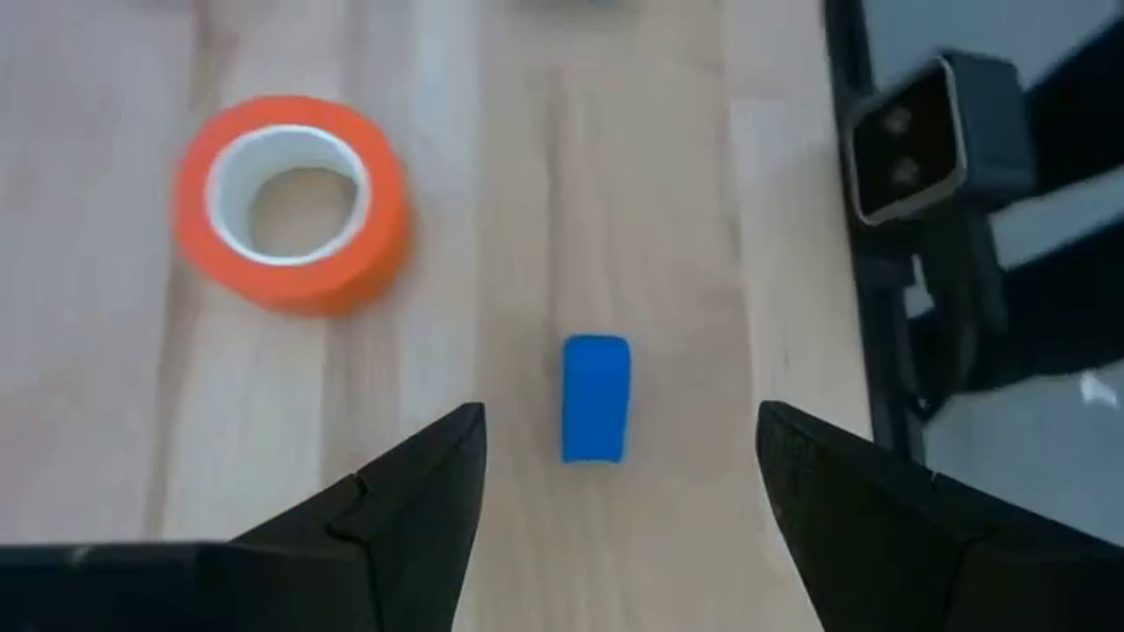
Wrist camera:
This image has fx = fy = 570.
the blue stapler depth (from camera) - 16.6 cm.
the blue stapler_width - 2.0 cm.
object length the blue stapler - 3.8 cm.
